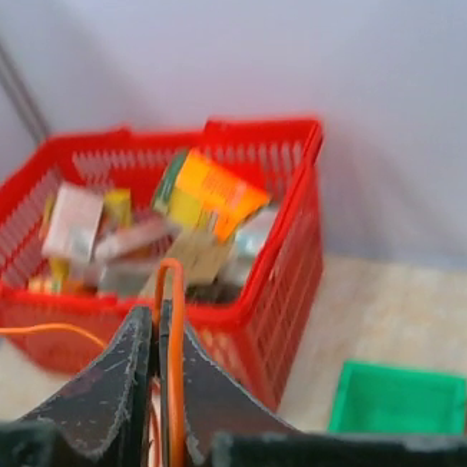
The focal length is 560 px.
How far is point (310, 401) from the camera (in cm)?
67.0
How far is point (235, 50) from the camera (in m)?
0.701
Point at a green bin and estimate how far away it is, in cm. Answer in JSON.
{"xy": [380, 398], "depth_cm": 60.9}
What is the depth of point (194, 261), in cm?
69.2
